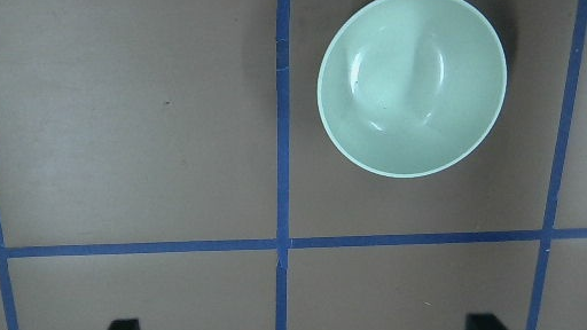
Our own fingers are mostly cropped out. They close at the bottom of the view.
Need to align with the green bowl at [412, 84]: what's my horizontal and vertical correction (centimeters)? -> Right by 10.9 cm; up by 6.9 cm.
Along the gripper's pointing direction, would the green bowl at [412, 84] lie beyond a 40 cm advance? -> No.
